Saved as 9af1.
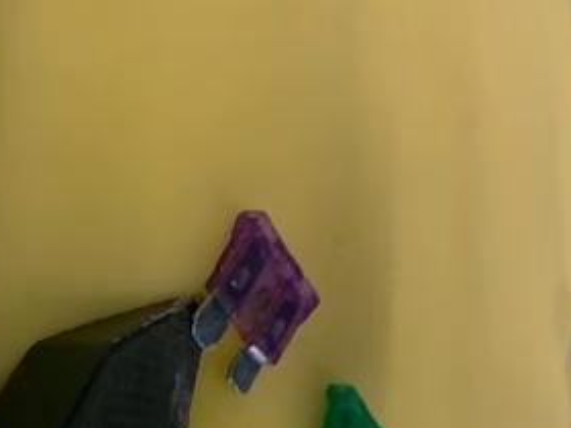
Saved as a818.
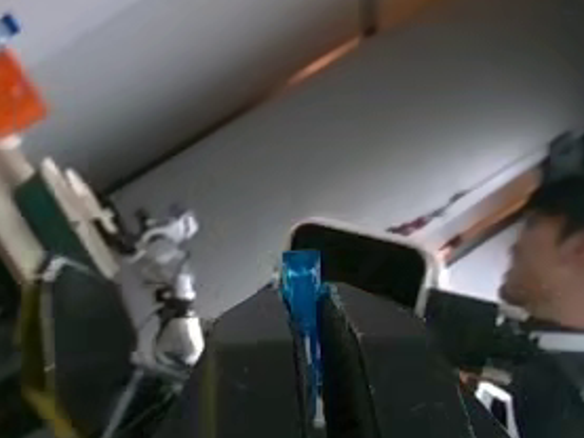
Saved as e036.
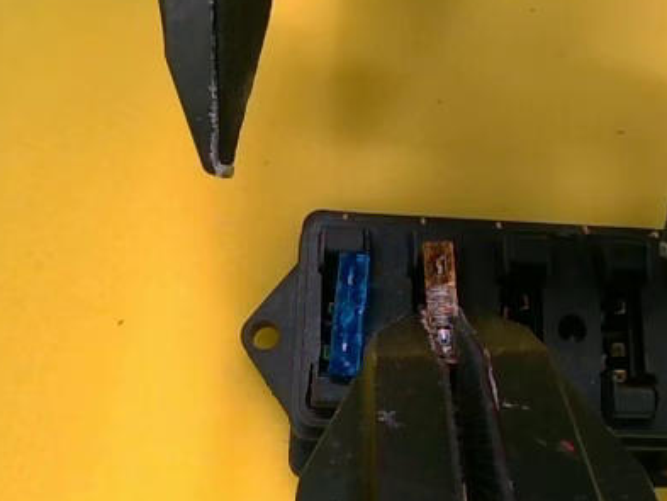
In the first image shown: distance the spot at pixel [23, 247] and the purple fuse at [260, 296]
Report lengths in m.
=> Straight line: 0.038 meters.
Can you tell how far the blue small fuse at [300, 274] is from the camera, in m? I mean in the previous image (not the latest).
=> The camera is 0.101 meters from the blue small fuse at [300, 274].
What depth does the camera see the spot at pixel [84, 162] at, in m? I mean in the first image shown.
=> The spot at pixel [84, 162] sits about 0.092 meters away.
